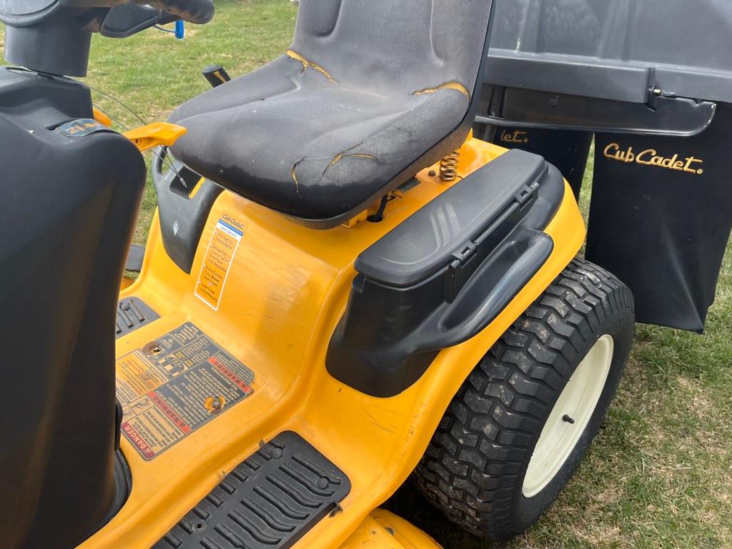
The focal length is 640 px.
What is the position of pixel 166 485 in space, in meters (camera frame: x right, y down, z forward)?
(-0.33, 0.35, 1.08)

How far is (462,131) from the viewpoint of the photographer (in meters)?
1.23

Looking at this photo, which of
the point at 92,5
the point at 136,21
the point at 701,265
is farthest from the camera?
the point at 701,265

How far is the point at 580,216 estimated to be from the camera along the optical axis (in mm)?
1403

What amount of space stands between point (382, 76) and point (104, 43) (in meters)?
4.24

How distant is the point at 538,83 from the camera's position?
1.49m

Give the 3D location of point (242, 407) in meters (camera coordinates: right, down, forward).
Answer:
(-0.24, 0.25, 1.23)

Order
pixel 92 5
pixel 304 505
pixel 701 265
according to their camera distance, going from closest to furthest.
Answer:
pixel 92 5, pixel 304 505, pixel 701 265

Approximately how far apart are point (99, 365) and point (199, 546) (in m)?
0.38

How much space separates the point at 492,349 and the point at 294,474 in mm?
432

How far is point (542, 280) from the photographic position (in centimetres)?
123

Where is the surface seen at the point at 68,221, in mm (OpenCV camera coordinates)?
(-333, -59, 721)

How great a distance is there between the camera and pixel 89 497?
3.12ft

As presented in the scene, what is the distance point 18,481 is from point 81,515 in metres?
0.17

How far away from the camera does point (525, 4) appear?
149cm

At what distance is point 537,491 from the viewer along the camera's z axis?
1.42m

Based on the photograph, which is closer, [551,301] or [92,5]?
[92,5]

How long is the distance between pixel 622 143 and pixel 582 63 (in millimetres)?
236

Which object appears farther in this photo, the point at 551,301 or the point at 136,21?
the point at 551,301

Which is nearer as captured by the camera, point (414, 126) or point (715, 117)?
point (414, 126)

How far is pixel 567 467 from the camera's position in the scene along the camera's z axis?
1491mm

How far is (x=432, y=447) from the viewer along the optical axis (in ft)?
4.07

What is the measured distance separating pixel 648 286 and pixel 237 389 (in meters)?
1.09
